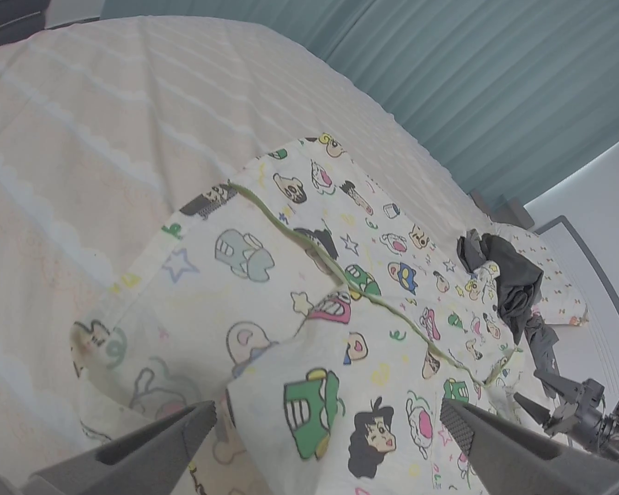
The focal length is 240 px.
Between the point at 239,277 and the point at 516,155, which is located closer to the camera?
the point at 239,277

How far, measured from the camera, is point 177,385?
0.319 feet

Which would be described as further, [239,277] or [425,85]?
[425,85]

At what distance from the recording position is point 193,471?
2.98 inches

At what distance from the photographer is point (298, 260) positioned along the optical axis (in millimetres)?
205

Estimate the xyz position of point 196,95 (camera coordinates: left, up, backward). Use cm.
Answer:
(14.8, 20.3, -27.8)

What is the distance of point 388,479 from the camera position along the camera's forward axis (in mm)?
117

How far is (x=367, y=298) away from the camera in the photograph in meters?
0.210

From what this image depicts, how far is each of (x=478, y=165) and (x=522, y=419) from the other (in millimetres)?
1582

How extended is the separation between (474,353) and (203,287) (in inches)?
14.00

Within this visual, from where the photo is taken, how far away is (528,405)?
0.768 feet

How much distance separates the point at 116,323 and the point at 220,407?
7.0cm

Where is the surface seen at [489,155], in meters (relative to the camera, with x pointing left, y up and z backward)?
(-1.165, 0.652, -1.302)

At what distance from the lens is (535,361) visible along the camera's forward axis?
504 mm

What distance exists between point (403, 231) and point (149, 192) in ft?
1.111

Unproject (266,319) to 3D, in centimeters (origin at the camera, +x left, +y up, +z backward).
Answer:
(2.8, -4.5, -14.8)

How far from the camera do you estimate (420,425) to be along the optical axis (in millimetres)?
162

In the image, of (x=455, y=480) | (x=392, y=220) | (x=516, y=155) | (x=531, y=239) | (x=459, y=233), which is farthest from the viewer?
(x=516, y=155)

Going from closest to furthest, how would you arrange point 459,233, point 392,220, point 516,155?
point 392,220
point 459,233
point 516,155

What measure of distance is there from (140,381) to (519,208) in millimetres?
2139

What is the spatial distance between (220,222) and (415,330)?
0.207 meters

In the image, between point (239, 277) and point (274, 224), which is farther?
point (274, 224)

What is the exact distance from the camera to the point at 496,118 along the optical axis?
1.134 m
